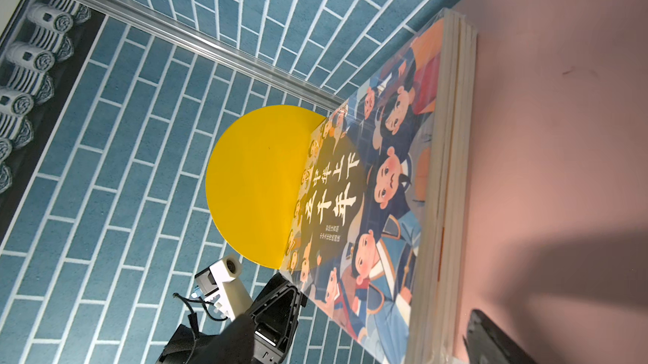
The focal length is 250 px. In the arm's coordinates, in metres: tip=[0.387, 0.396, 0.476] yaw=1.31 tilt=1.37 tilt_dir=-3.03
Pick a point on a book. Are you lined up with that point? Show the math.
Book: pixel (373, 256)
Going straight down, the gripper lands at: (410, 332)
Offset right in the picture ≈ -0.020 m
Offset up in the picture ≈ 0.038 m
Picture right, in the arm's axes = (cos(yaw), sin(yaw)) = (cos(1.31), sin(1.31)) = (0.258, 0.966)
Picture up, in the arm's axes = (-sin(yaw), cos(yaw)) = (-0.966, 0.258)
Move = offset right * picture right + offset up * picture up = -0.020 * (0.258, 0.966) + 0.038 * (-0.966, 0.258) = (-0.042, -0.010) m
Target = tip + move = (0.387, 0.396) + (-0.042, -0.010) = (0.345, 0.386) m
Distance to move = sqrt((-0.042)^2 + (-0.010)^2) = 0.043 m
Lined up (within 0.02 m)? 0.043 >= 0.02, so no
